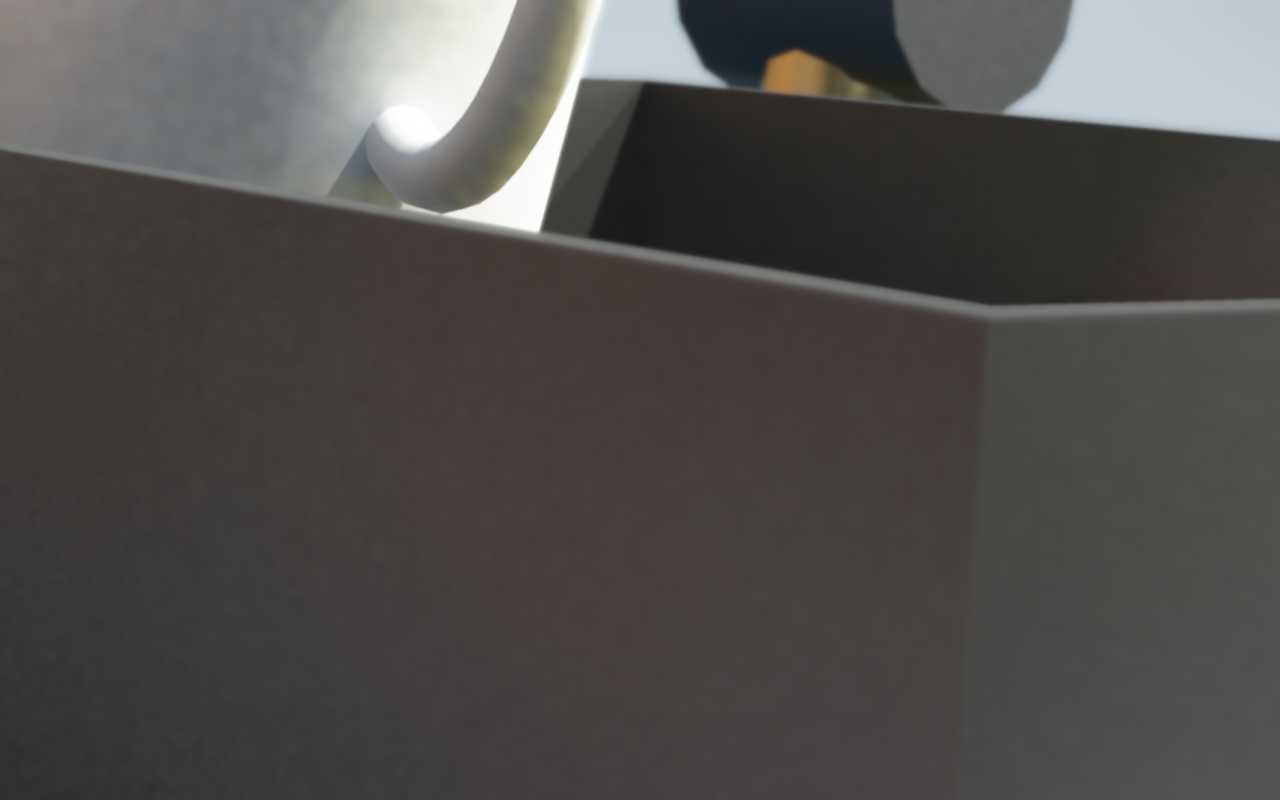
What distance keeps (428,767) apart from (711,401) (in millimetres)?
49

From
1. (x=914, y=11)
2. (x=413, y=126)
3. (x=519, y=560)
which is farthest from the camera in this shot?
(x=914, y=11)

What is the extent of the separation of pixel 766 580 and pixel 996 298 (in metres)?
0.354

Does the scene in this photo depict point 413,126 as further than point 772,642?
Yes

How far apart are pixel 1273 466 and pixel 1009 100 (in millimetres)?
634

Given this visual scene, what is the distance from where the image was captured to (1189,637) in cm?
21.5

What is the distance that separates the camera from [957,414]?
203 millimetres

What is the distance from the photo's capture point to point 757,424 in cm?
21.9

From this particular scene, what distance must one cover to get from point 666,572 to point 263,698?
0.198 ft

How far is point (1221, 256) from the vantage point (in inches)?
20.61

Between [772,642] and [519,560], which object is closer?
[772,642]

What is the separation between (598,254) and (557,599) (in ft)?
0.088

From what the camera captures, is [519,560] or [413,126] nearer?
[519,560]

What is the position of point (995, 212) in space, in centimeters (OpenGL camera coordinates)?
(6.4, 3.4, -56.7)

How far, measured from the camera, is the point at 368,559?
0.855ft

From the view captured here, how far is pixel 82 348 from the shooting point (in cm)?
30.1

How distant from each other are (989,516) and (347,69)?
0.722ft

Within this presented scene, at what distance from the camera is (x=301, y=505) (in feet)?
0.882

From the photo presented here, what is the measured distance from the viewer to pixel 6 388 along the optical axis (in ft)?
1.030

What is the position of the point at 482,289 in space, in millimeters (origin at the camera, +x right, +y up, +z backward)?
(-12, 9, -246)

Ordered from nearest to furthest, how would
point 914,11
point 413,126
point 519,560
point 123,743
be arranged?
point 519,560, point 123,743, point 413,126, point 914,11

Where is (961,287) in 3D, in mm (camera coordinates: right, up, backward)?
(59, 21, -575)

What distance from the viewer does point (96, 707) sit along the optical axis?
0.301m
